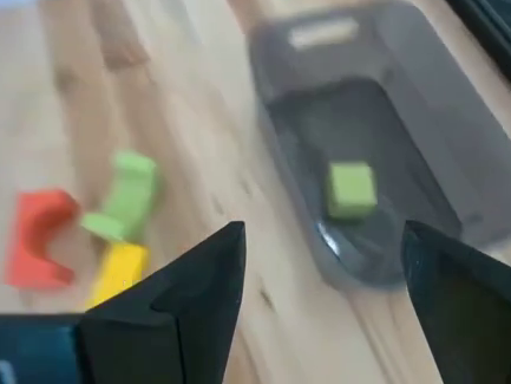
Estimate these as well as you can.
### Someone behind the camera is looking at the green block @ (352, 199). Which way should they turn their head to see the yellow block @ (126, 255), left or right?
left

### In a mirror-image copy of this picture, where would the green block @ (352, 199) be relative to the red block @ (45, 207): left or right?
left

### Facing the camera, which way do I nudge the red block @ (45, 207) so it gets nearer the yellow block @ (126, 255), my right or left?
left

